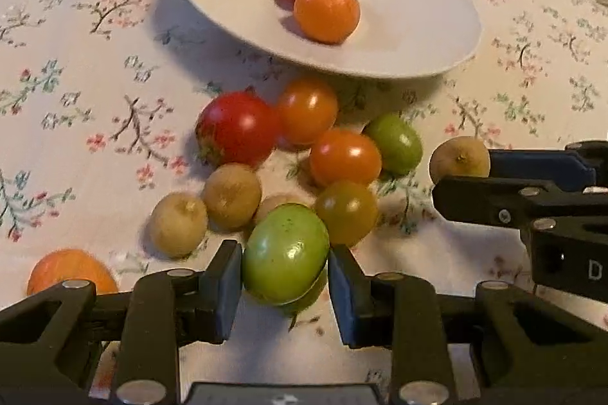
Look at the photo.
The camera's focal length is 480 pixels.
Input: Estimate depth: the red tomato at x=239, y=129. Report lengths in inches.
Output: Somewhere near 8.5 in.
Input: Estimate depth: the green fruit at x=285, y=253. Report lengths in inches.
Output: Somewhere near 5.6 in.
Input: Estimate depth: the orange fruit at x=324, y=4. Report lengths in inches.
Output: Somewhere near 11.2 in.
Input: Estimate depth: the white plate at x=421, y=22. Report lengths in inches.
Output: Somewhere near 12.7 in.
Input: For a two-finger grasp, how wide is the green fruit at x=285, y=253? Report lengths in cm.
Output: I'd estimate 2.4 cm.
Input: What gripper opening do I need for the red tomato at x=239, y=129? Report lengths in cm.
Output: I'd put it at 3.9 cm.
